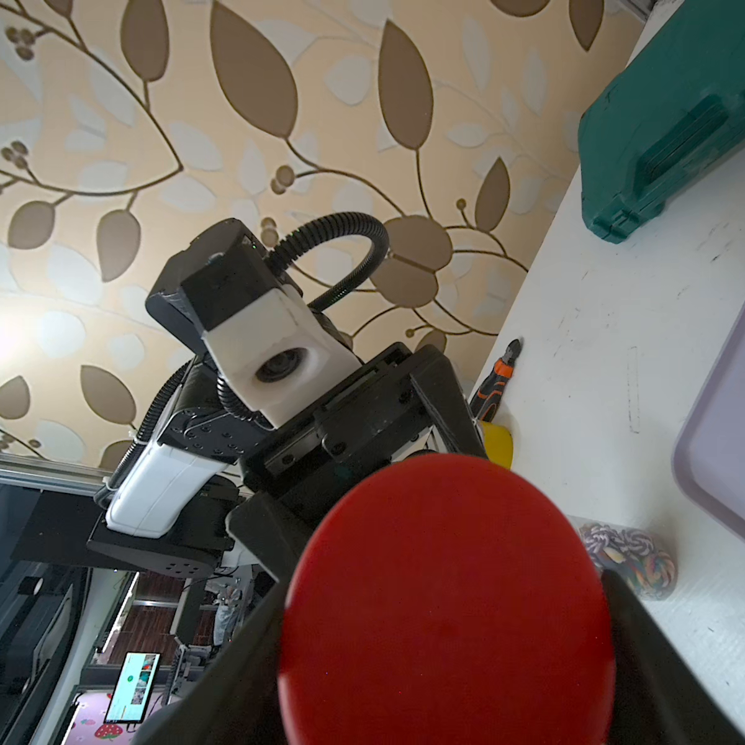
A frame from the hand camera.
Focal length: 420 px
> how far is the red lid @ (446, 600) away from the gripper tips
0.011 m.
